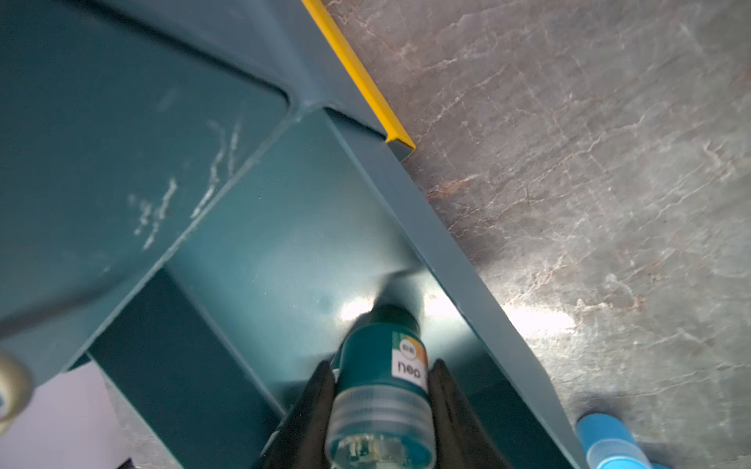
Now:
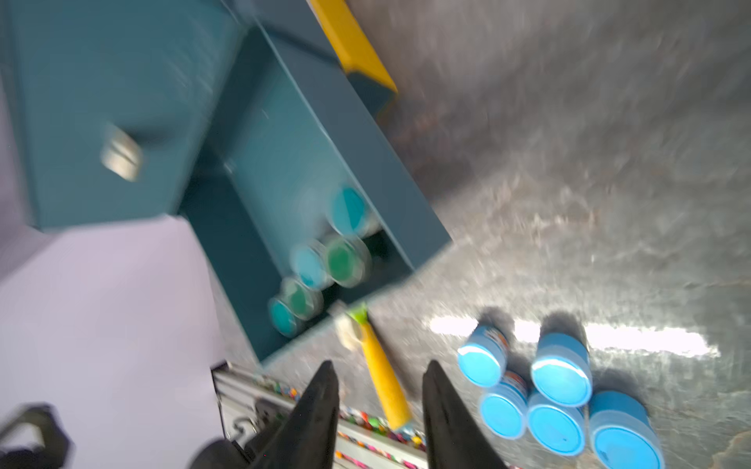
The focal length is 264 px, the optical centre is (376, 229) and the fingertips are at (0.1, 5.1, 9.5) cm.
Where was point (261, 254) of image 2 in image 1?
[228, 371]
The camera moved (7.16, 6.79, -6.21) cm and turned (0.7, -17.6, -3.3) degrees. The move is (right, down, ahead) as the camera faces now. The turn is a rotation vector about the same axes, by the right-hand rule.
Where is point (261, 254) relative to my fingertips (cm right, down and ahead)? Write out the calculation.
Same point in image 1: (228, 371)
Lens distortion: small
Corrected for the turn = (228, 371) rotated by (-0.7, 17.6, 3.3) degrees = (314, 353)
Parallax in y = 353 - 254 = 99 px
Pixels from centre = 353 - 229 = 124 px
Depth = (focal length × move down - pixels from centre × move ahead) / parallax = (264 × 6.79 - 124 × (-6.21)) / 99 = (1792.56 - (-770.04)) / 99 = 2562.6 / 99 = 25.9 cm
Right of the camera ≈ -11.2 cm
Down from the camera ≈ 2.3 cm
From the fingertips = (right, down, depth) - fingertips = (-11.2, 2.3, 25.9) - (0.1, 5.1, 9.5) = (-11.3, -2.8, 16.4) cm
Is that point where the fingertips would close? no
